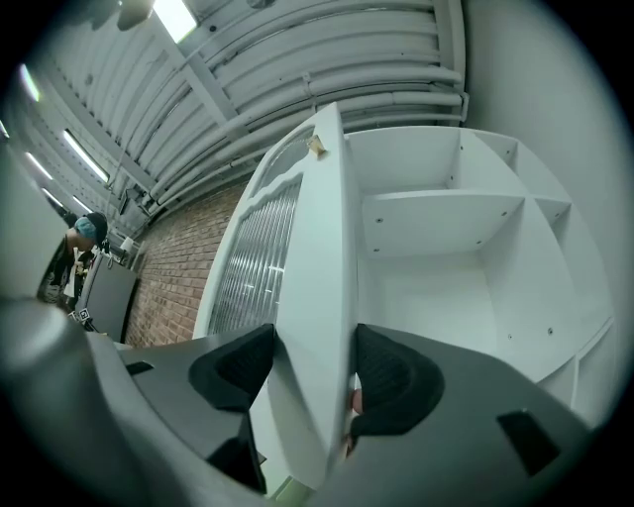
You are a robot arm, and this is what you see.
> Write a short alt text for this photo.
A fisheye view past two black-tipped gripper jaws shows a white cabinet in a room with a brick wall and exposed ceiling pipes.
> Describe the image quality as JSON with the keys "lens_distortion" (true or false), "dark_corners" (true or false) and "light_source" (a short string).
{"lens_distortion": true, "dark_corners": true, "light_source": "ceiling lights"}
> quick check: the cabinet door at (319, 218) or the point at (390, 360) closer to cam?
point at (390, 360)
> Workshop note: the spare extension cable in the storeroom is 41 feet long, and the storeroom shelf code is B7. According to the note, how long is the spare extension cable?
The spare extension cable is 41 feet long.
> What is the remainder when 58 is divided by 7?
The remainder is 2, because 7 times 8 is 56.
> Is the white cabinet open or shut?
The cabinet is open, with its inside shelves in view.
